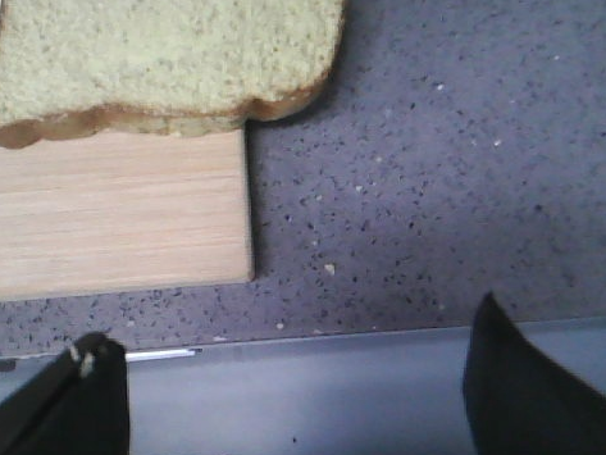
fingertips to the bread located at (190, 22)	0.174m
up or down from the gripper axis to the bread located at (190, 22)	up
